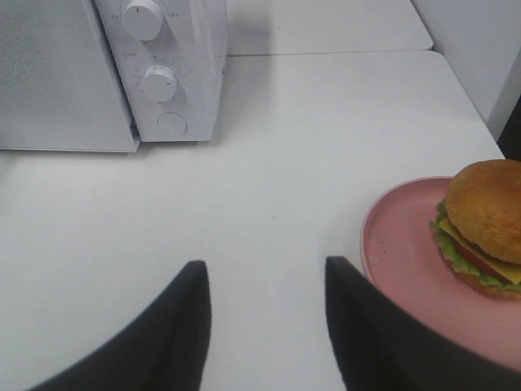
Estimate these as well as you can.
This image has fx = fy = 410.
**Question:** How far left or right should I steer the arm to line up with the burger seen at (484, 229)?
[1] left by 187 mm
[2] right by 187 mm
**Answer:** [2]

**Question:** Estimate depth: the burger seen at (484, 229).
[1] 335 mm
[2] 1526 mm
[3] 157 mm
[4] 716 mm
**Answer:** [1]

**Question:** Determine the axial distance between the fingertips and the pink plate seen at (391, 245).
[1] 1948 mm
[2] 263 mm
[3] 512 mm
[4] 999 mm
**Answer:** [2]

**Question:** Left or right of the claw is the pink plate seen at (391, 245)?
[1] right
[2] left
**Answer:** [1]

